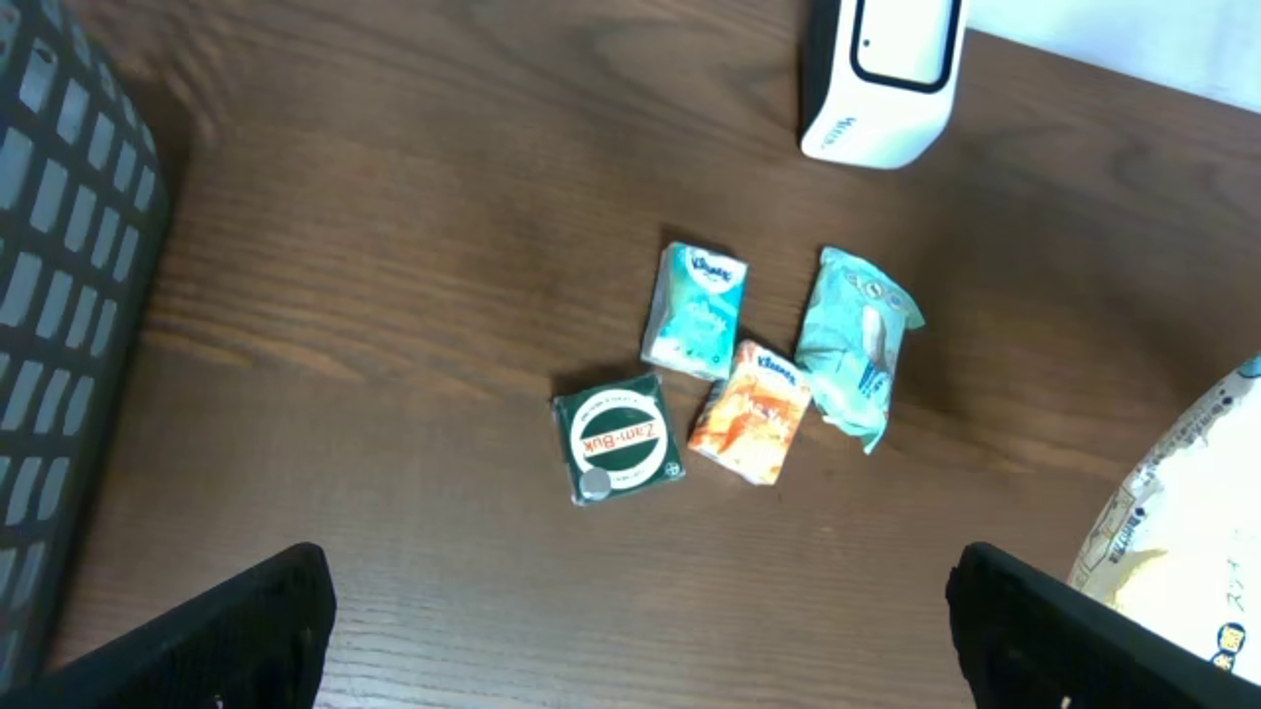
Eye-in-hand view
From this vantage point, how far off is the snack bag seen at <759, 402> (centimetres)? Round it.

The camera is 38 cm from the snack bag seen at <759, 402>.

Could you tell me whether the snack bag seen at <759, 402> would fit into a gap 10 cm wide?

Yes.

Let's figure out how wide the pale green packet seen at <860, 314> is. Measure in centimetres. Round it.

Roughly 6 cm.

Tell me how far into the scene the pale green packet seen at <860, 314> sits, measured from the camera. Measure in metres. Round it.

0.40 m, roughly.

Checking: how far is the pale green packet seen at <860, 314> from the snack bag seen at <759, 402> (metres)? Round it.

0.09 m

